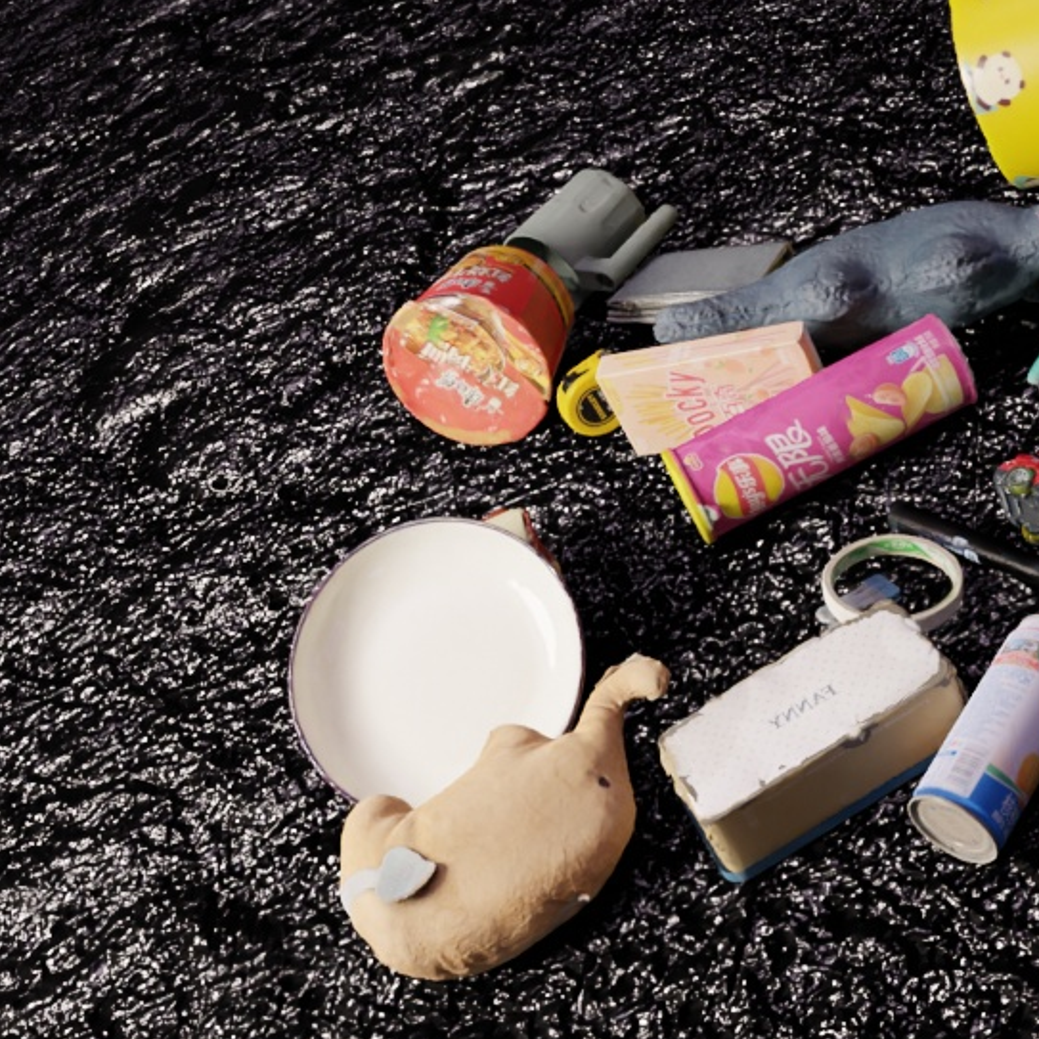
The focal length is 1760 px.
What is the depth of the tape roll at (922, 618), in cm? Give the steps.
Opposite edges: (819, 582), (963, 582)
Real size: about 8.9 cm
Apparent size = 963 - 819 = 144 px
Depth = focal length * real size / apparent size = 1760 * 8.9 / 144 = 108.8 cm
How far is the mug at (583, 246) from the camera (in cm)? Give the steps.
Opposite edges: (668, 206), (578, 305)
Real size: about 11.3 cm
Apparent size = sqrt((668 - 578)^2 + (305 - 206)^2) = 134 px
Depth = focal length * real size / apparent size = 1760 * 11.3 / 134 = 148.4 cm
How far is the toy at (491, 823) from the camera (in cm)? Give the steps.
Opposite edges: (340, 861), (669, 687)
Real size: about 21.4 cm
Apparent size = sqrt((669 - 340)^2 + (861 - 687)^2) = 372 px
Depth = focal length * real size / apparent size = 1760 * 21.4 / 372 = 101.2 cm
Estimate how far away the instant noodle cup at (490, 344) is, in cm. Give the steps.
Opposite edges: (481, 247), (481, 446)
Real size: about 15.7 cm
Apparent size = 446 - 247 = 199 px
Depth = focal length * real size / apparent size = 1760 * 15.7 / 199 = 138.9 cm
